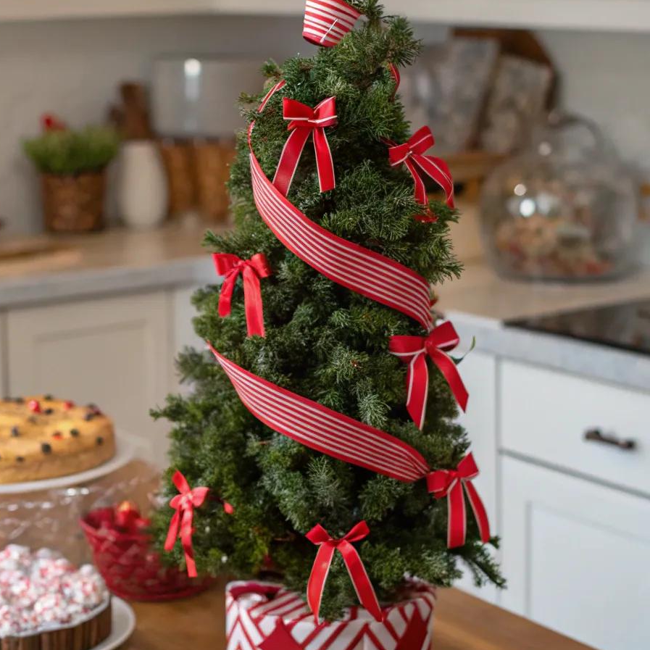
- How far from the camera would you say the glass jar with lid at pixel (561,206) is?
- 126.3 in
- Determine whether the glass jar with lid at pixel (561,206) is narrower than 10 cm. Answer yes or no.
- no
